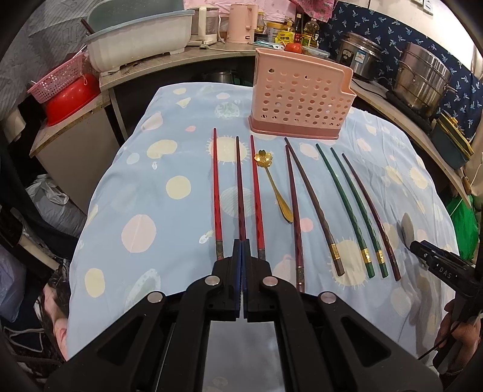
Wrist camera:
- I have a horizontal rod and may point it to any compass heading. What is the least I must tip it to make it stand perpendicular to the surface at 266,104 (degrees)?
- 2 degrees
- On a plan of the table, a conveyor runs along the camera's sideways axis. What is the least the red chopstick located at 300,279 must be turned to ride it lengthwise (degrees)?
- 85 degrees
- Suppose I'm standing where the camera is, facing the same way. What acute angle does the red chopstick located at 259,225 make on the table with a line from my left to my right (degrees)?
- 89 degrees
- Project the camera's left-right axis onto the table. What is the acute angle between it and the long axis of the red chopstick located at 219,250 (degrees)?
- 83 degrees
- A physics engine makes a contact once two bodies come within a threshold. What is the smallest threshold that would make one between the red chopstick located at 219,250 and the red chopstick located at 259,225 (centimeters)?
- 3.7 cm
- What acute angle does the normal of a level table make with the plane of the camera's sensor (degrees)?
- 54 degrees
